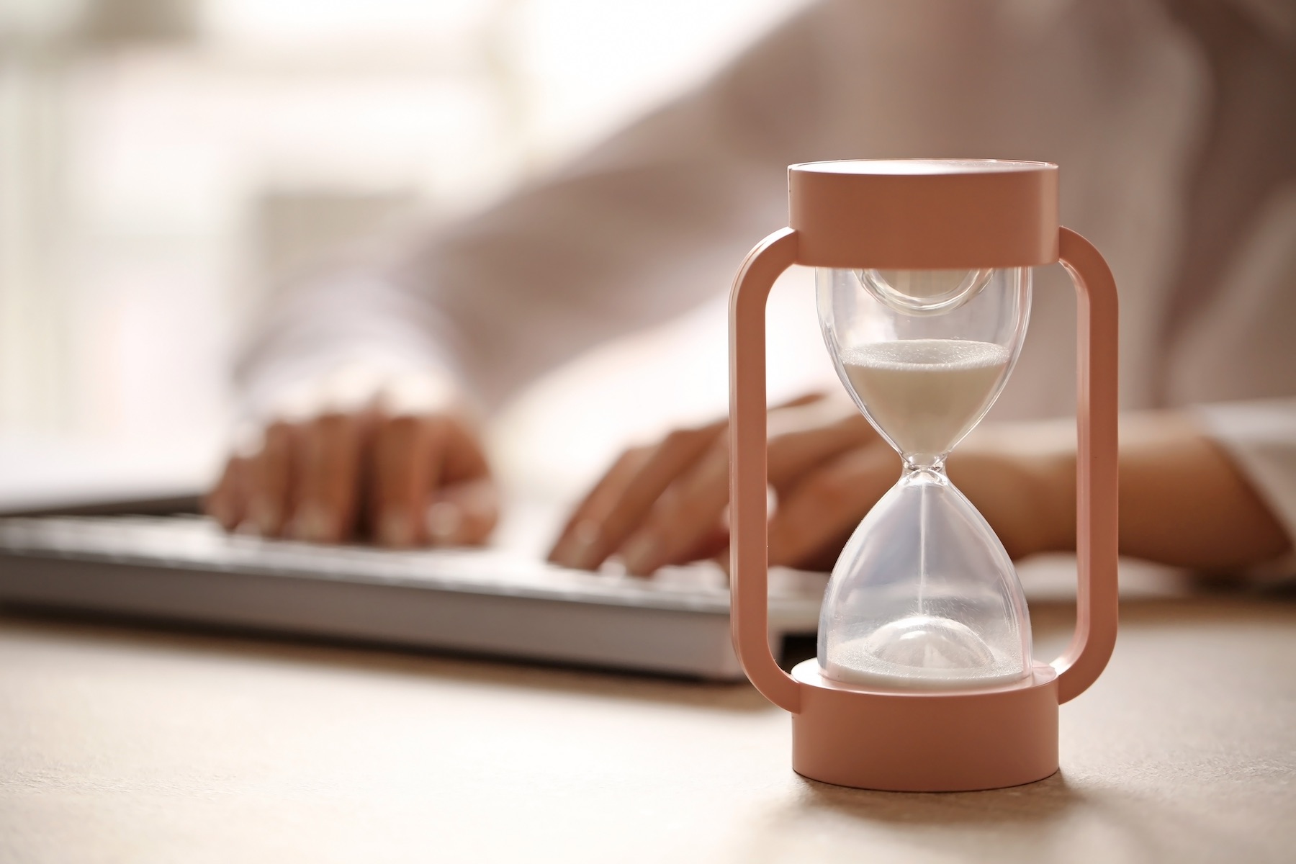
Is the hourglass at (927,538) small enough across to fit a 4.8 centimeters opening? No.
The pink hourglass frame or the pink side handle at (756,469): which one's larger? Answer in a sentence. The bigger one is the pink hourglass frame.
In the real world, how long is the hourglass top cap? Answer in cm. Tell me briefly. Estimated 5.8 centimeters.
